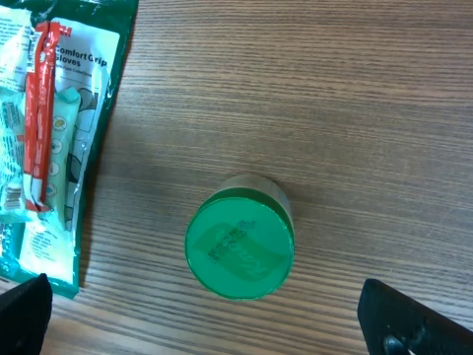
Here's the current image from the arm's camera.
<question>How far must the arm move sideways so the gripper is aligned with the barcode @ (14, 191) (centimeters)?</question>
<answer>left: 16.8 cm</answer>
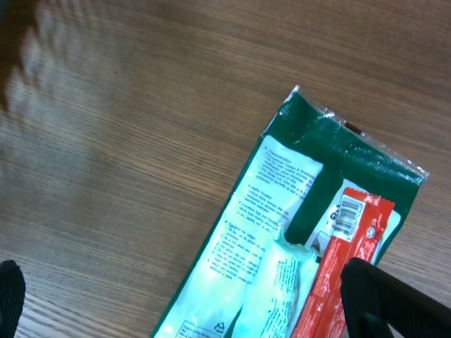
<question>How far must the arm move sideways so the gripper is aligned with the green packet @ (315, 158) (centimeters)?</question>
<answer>right: 10.5 cm</answer>
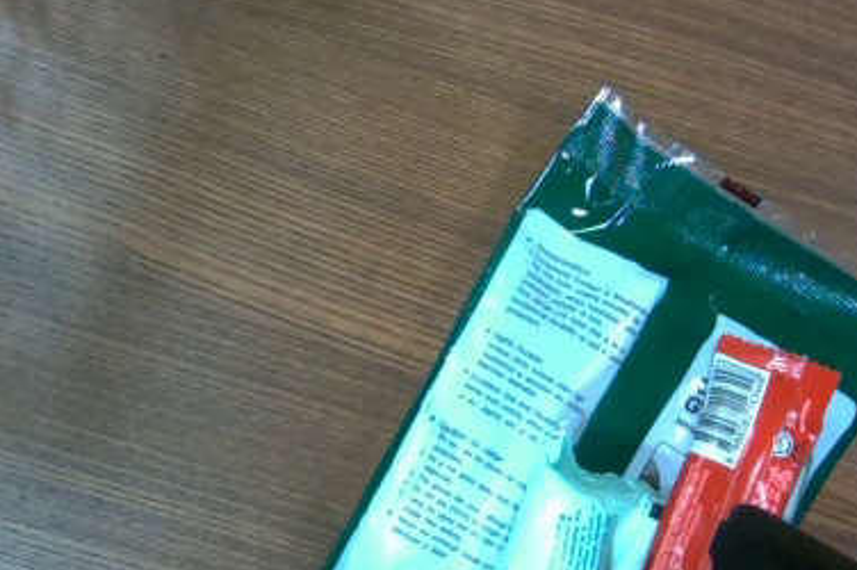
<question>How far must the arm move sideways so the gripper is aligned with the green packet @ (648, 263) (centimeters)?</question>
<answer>right: 10.5 cm</answer>
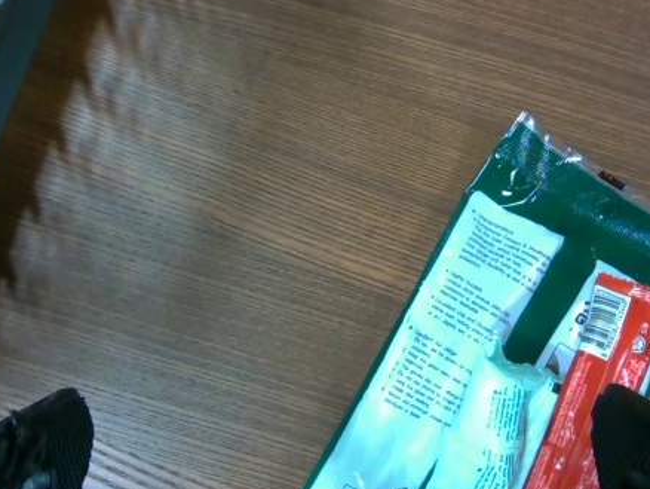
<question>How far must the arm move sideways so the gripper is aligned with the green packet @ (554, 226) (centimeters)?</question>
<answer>right: 10.7 cm</answer>
